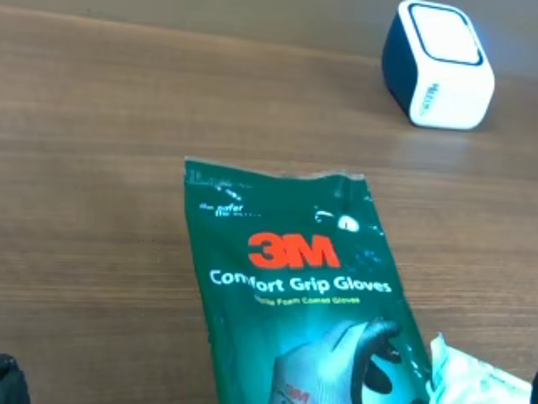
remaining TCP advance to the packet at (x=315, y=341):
152 mm
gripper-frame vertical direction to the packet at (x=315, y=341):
down
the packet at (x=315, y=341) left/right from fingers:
right: 15 mm
